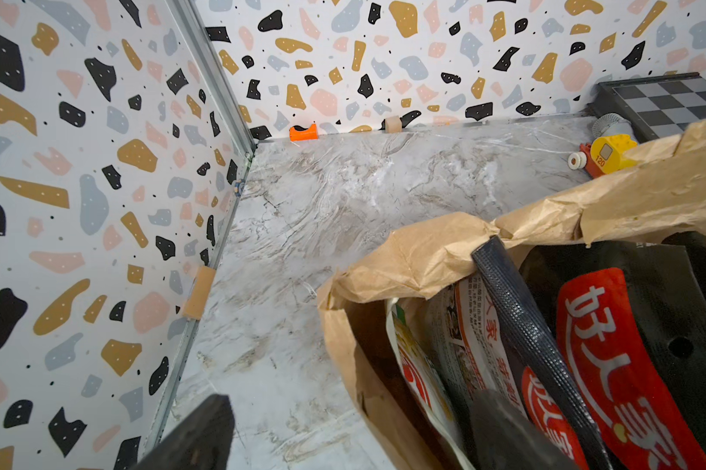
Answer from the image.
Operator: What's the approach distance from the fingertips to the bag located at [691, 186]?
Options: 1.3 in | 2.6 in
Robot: 2.6 in
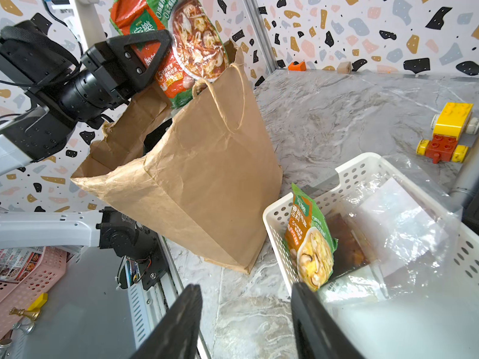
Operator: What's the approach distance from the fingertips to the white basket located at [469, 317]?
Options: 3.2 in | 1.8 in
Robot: 3.2 in
